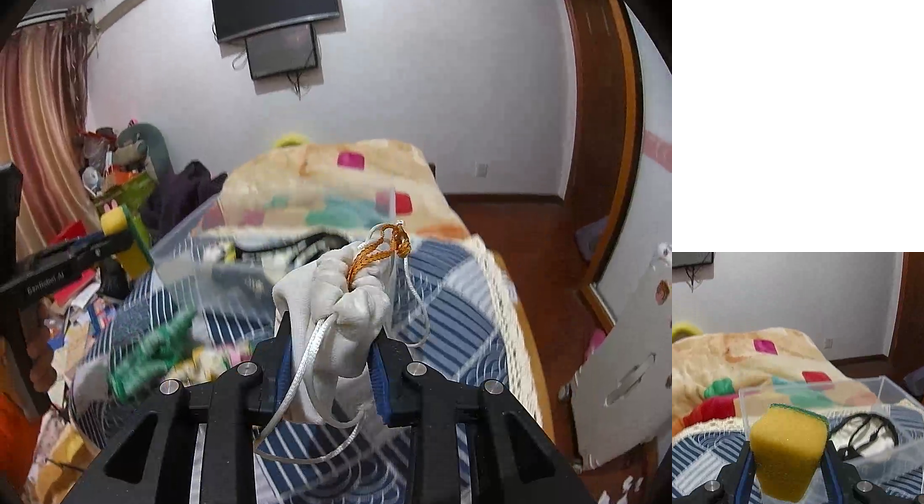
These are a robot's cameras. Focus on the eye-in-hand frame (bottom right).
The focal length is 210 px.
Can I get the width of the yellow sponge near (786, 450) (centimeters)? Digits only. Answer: 3.7
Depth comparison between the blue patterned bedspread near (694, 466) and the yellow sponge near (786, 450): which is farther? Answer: blue patterned bedspread
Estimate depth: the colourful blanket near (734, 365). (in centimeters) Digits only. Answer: 64.7
